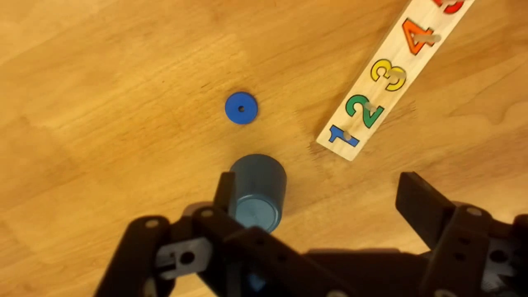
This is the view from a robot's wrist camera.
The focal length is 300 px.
1. Is the blue disk on the right-hand or left-hand side of the pale wooden strip in this picture?
left
2. The pale wooden strip stays where it is. Does the cup need to be moved left or right to reach it?
right
3. Is a finger opening of 7 cm wide enough for the blue disk? Yes or no?
Yes.
4. On screen, relative to the cup, is the pale wooden strip up or down?
up
